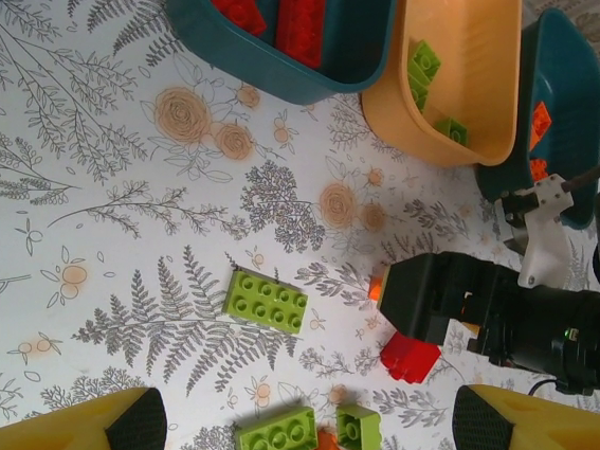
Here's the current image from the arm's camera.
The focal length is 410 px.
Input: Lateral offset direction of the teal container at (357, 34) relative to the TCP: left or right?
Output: right
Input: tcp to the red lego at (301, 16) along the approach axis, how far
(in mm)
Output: 300 mm
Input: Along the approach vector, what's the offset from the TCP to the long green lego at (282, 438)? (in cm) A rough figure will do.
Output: 15 cm
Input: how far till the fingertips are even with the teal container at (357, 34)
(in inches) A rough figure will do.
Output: 12 in
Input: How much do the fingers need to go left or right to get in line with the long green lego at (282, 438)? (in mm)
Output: left: 17 mm
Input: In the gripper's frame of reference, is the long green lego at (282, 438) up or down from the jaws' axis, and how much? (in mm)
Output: down: 185 mm
